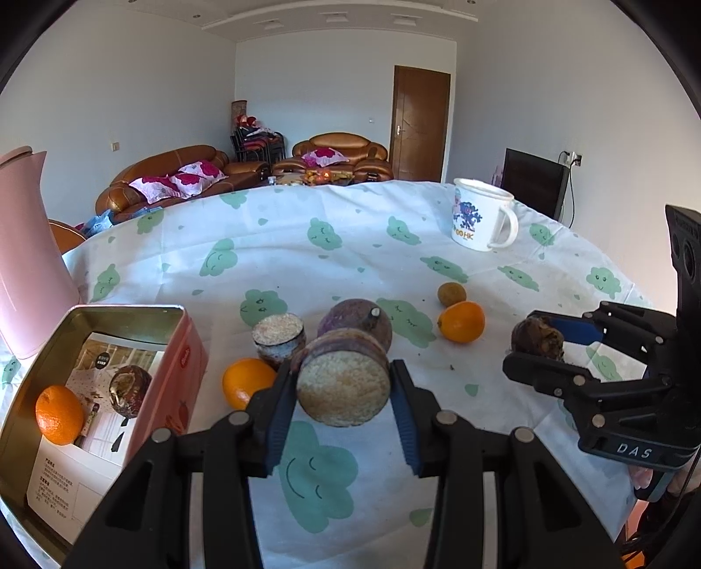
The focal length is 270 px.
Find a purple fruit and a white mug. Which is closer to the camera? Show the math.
Purple fruit: at (363, 314), depth: about 16.4 cm
White mug: at (483, 206), depth: about 32.5 cm
Depths: 16.4 < 32.5
Answer: purple fruit
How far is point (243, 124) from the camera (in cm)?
323.7
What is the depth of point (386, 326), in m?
0.173
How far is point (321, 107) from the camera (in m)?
3.343
